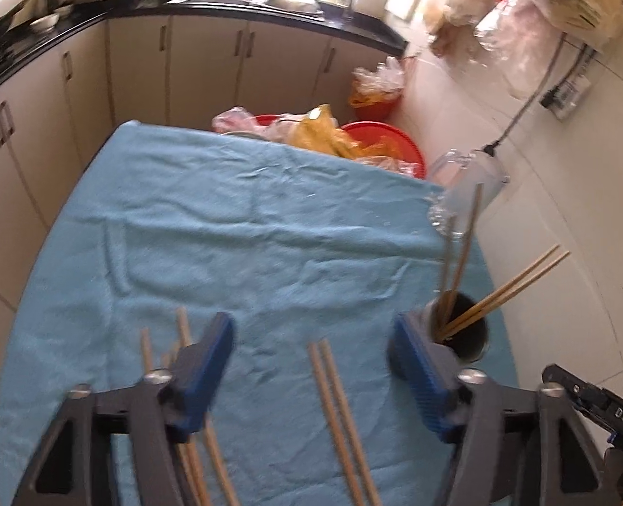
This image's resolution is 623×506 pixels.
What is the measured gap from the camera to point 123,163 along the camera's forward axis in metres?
0.383

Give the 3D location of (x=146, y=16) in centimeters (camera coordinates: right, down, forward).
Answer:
(-75.3, -105.0, 84.7)

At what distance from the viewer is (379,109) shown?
3.715 ft

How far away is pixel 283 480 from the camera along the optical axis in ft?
0.741

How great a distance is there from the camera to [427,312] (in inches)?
10.83

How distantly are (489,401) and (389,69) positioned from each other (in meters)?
1.207

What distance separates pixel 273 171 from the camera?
0.461 m

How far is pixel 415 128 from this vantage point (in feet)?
3.251

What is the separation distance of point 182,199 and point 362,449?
38.7 cm

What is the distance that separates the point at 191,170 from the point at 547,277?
2.192 feet

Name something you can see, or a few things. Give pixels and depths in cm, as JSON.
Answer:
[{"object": "blue cloth", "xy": [221, 233], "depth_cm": 36.7}]

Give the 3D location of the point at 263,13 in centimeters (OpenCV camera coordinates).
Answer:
(-21.0, -101.0, 94.0)

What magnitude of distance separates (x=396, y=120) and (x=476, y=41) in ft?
1.841

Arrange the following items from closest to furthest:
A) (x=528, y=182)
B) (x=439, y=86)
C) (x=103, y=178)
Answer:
(x=103, y=178)
(x=528, y=182)
(x=439, y=86)

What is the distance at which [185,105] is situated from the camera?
4.215 ft

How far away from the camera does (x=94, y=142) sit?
1.152 m

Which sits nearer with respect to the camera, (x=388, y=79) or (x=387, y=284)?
(x=387, y=284)

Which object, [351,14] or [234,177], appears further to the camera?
[351,14]
